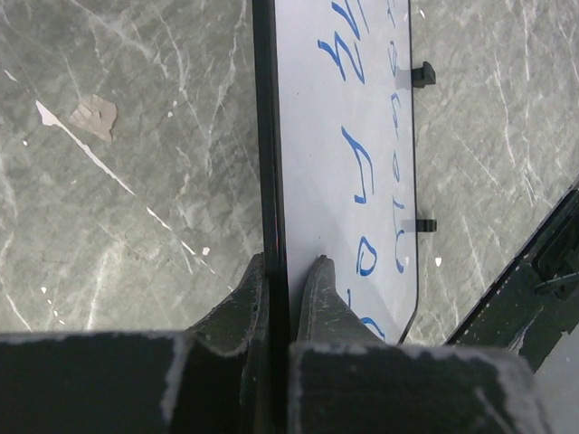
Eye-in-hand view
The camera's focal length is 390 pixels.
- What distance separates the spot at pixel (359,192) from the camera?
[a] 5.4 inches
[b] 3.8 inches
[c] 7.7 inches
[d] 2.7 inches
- [c]
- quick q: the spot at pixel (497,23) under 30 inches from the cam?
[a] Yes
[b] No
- [a]
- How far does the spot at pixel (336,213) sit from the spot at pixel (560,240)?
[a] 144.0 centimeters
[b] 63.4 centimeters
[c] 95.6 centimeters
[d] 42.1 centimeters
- [d]
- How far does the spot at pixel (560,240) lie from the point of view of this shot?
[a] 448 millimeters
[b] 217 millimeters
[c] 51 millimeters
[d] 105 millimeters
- [a]
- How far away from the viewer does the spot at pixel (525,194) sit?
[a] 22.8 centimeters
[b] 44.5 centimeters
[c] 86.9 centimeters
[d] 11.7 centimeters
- [b]
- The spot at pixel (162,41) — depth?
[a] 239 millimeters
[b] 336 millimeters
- [b]
